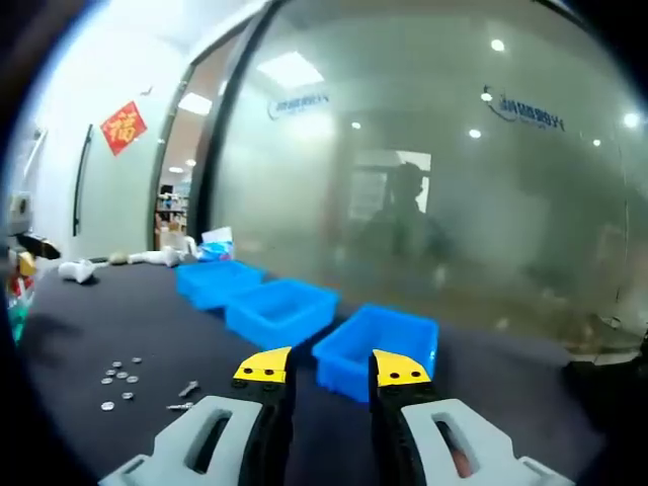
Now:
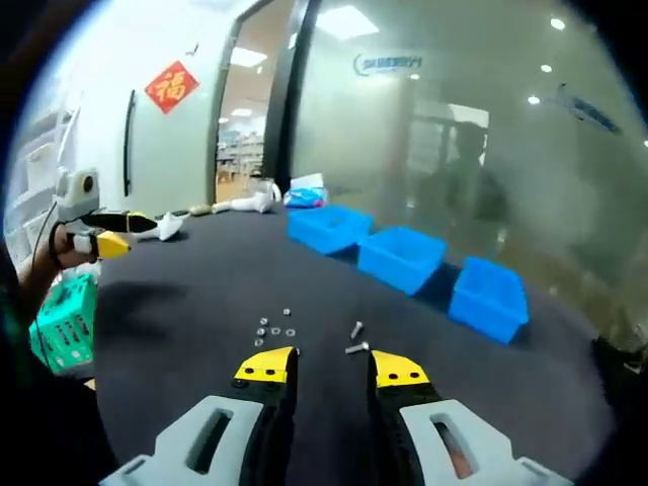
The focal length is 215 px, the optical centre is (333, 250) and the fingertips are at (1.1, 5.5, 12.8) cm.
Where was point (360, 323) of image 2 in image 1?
[195, 382]
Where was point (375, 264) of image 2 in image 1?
[240, 323]
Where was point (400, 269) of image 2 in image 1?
[261, 330]
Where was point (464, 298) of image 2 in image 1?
[332, 363]
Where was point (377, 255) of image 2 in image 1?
[241, 314]
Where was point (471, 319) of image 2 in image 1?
[344, 386]
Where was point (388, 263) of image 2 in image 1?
[248, 321]
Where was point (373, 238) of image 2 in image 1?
[248, 294]
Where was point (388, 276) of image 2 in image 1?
[251, 336]
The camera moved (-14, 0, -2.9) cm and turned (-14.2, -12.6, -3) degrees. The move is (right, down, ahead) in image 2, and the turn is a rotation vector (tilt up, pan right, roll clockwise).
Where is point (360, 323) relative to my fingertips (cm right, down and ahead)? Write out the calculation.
Match in image 1: (195, 382)
Lens distortion: too large to triangulate
Depth by eye: about 23.9 cm
Right of the camera: about 3.1 cm
Down from the camera: about 8.5 cm
Offset = (right, down, depth) - fingertips = (3.1, 8.5, 23.9) - (1.1, 5.5, 12.8) = (2.0, 3.0, 11.1) cm
Between the fingers? no
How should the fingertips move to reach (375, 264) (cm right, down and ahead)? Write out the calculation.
Match in image 1: (240, 323)
Lens distortion: too large to triangulate
Depth by eye: about 33.8 cm
Right of the camera = (x - centre x) * depth / focal length = (375 - 333) * 33.8 / 215 = 6.6 cm
Down from the camera = (y - centre y) * depth / focal length = (264 - 250) * 33.8 / 215 = 2.2 cm
Offset = (right, down, depth) - fingertips = (6.6, 2.2, 33.8) - (1.1, 5.5, 12.8) = (5.5, -3.3, 21.0) cm
Between the fingers? no
